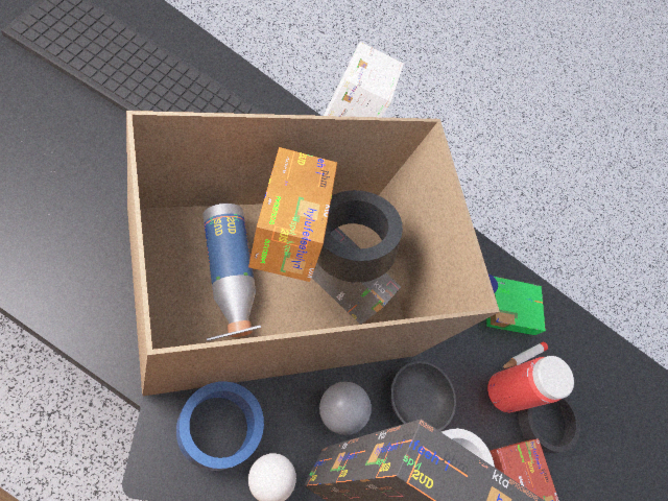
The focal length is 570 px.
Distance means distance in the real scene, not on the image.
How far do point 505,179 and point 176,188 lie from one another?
1669 mm

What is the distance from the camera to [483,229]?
2039 mm

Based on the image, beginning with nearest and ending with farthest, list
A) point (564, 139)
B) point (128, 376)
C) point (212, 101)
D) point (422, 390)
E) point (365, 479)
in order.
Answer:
point (365, 479)
point (128, 376)
point (422, 390)
point (212, 101)
point (564, 139)

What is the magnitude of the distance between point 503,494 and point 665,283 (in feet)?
6.83

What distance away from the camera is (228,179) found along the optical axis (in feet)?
2.49

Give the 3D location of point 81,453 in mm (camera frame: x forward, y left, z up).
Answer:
(1371, 608, -490)

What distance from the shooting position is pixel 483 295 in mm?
661

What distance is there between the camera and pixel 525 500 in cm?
49.2

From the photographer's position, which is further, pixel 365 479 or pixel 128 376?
pixel 128 376

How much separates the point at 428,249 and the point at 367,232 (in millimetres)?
143

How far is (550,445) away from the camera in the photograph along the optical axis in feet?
2.69

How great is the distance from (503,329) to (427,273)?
0.686 feet

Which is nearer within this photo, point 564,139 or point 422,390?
point 422,390

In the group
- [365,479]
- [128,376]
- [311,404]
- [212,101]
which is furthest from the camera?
[212,101]

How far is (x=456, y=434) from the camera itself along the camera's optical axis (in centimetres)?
75.4

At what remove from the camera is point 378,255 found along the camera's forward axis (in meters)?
0.68

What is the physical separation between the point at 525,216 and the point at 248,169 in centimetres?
160.9

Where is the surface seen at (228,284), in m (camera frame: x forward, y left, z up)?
(0.727, 0.136, -0.043)

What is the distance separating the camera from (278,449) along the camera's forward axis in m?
0.72

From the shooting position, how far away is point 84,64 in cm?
83.1

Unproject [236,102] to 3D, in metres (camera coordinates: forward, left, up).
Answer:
(0.889, 0.153, 0.231)

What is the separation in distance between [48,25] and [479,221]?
1551 millimetres
